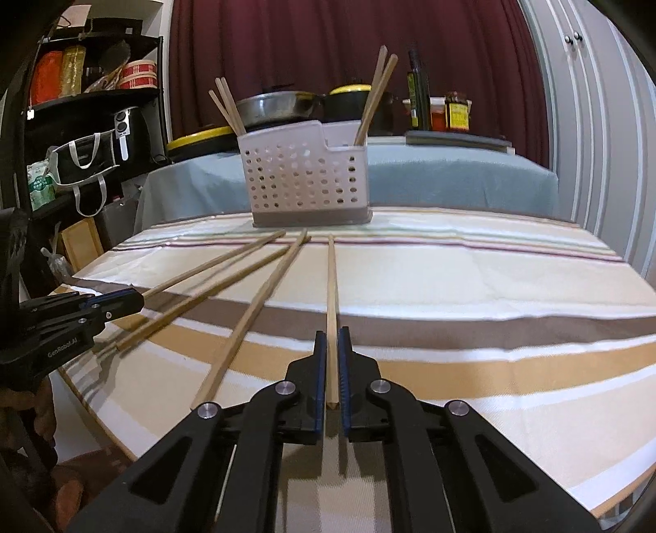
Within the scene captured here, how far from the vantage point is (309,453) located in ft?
0.290

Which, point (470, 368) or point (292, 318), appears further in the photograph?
point (292, 318)

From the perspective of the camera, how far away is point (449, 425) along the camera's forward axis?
0.061 metres

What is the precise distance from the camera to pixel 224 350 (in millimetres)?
143

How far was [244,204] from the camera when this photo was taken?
2.061 ft

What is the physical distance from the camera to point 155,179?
0.694 metres

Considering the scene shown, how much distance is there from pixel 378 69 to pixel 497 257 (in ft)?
0.815

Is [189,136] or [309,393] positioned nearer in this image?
[309,393]

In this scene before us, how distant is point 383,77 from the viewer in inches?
8.27

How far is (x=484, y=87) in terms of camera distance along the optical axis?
66.5 cm

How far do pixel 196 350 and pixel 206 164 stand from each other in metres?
0.704

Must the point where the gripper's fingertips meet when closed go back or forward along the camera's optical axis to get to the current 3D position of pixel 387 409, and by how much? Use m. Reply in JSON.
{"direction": "back", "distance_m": 0.058}

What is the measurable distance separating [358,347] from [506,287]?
0.138 metres

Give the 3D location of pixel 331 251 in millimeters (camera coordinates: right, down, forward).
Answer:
(0, -26, 259)

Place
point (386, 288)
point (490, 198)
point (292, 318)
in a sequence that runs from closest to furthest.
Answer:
1. point (292, 318)
2. point (386, 288)
3. point (490, 198)

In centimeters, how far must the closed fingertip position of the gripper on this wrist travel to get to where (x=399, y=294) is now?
7.8

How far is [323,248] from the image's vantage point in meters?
0.278

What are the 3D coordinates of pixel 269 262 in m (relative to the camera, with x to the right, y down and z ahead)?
(-0.064, -0.015, 0.259)

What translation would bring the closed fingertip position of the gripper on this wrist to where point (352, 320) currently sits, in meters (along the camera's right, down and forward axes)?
(0.013, -0.007, 0.036)

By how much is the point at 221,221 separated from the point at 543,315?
511 mm

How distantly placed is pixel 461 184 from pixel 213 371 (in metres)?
0.553

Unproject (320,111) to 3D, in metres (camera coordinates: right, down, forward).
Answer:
(-0.036, -0.571, 0.737)

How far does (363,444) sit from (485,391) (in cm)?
6.6

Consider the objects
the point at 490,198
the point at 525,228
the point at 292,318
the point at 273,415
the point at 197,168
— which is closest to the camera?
the point at 273,415

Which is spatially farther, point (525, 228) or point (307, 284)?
point (525, 228)

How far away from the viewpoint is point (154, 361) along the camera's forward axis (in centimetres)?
13.9

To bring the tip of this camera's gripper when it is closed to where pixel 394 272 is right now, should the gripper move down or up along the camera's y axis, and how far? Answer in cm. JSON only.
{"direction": "up", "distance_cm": 4.0}
